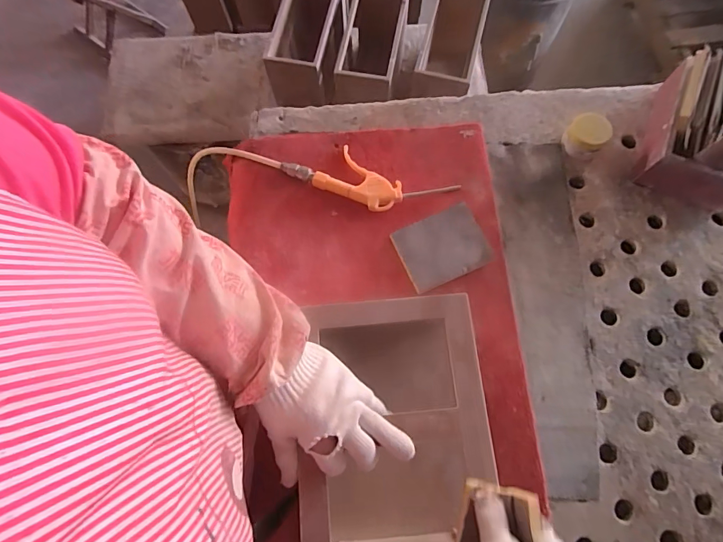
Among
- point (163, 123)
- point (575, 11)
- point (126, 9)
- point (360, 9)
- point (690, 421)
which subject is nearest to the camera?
point (690, 421)

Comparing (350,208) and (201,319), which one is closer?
(201,319)

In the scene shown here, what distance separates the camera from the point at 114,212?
30.5 cm

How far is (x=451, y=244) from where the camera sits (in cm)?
59.3

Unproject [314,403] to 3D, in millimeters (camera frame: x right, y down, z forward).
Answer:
(-45, 125, 388)

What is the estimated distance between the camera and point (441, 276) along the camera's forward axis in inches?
23.11

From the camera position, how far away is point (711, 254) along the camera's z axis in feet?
1.970

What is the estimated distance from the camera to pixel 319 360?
41.2 centimetres

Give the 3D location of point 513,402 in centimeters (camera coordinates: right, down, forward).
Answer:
(19.8, 17.0, 53.3)

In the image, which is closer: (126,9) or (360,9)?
(360,9)

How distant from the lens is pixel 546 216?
0.626 m

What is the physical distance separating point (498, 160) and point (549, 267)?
188 millimetres

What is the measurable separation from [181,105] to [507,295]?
3.210 feet

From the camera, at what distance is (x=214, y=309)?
34.4 cm

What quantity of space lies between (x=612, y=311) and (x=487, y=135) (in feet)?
1.094

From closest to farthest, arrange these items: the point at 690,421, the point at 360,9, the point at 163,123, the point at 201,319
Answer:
1. the point at 201,319
2. the point at 690,421
3. the point at 360,9
4. the point at 163,123

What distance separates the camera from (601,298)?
22.99 inches

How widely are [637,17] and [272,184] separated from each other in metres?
1.870

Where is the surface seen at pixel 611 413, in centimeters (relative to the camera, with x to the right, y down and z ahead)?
(32.8, 18.8, 53.9)

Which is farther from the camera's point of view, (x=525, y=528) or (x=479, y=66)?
(x=479, y=66)

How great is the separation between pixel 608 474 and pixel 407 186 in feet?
1.528

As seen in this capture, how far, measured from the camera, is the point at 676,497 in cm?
50.9

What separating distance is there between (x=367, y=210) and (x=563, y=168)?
317mm
